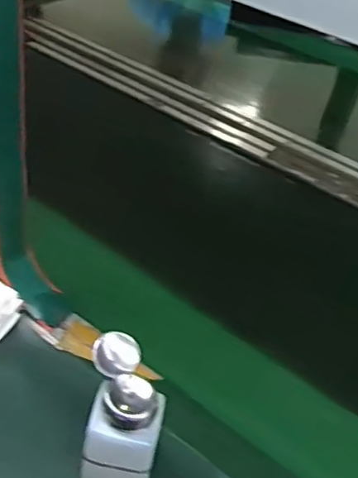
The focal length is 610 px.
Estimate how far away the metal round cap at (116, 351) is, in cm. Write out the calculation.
Opposite edges: (92, 354), (141, 354)
Actual span ≈ 3.6 cm
Apparent span = 141 − 92 = 49 px
Distance = focal length × actual span ÷ apparent span = 610 × 3.6 ÷ 49 = 44.8 cm
